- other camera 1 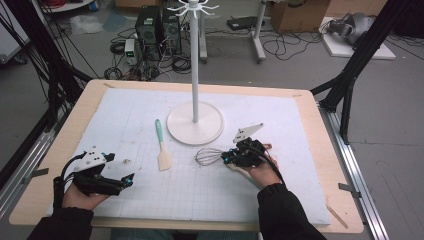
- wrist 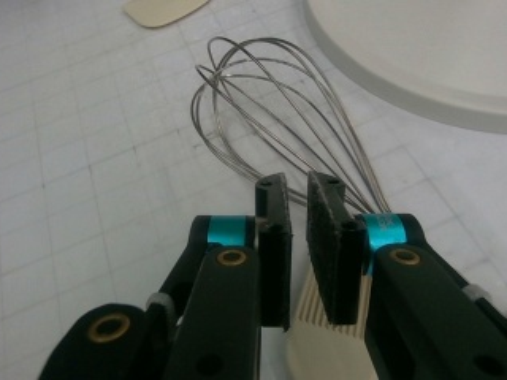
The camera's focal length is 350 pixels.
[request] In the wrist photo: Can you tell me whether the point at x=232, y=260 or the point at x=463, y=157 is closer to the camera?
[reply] the point at x=232, y=260
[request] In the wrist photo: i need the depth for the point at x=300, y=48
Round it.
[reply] 19 cm
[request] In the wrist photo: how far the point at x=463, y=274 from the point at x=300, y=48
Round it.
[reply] 14 cm
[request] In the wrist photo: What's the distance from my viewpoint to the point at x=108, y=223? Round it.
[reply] 16 cm
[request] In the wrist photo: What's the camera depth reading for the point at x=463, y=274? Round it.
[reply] 13 cm
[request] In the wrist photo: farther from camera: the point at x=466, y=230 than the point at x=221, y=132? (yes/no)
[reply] no
